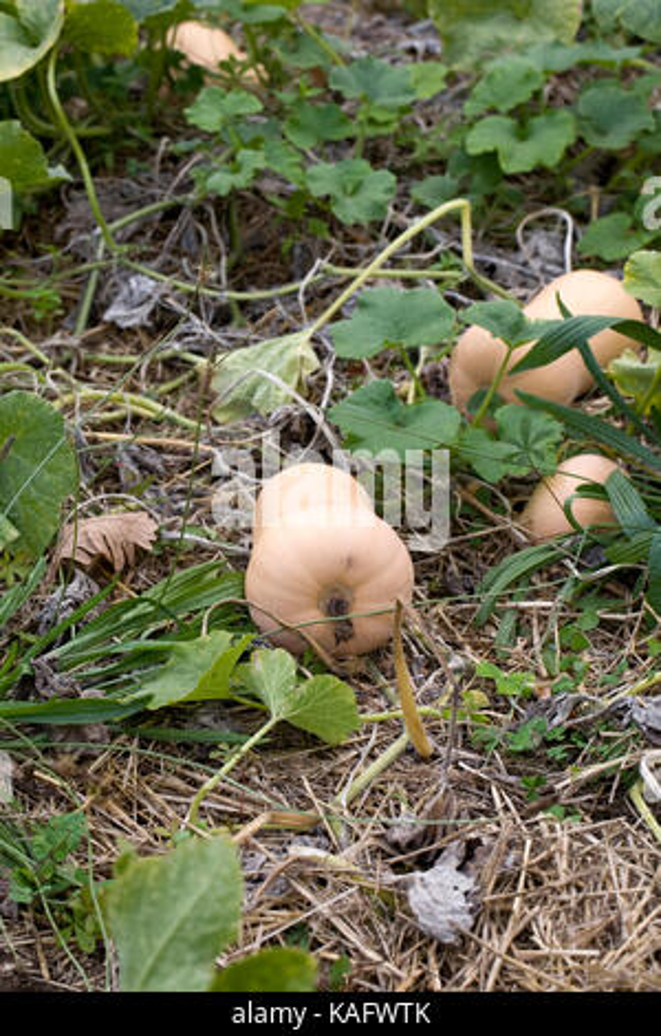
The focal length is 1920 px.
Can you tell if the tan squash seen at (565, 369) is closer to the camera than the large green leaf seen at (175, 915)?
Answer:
no
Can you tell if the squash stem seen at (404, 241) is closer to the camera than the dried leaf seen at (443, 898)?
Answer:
no
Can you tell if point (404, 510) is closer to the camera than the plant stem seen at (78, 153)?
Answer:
yes
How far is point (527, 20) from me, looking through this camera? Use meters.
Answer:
1.984 meters
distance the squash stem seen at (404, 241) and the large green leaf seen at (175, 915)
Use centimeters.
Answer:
76.8 centimeters
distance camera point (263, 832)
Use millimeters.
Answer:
1372 millimeters
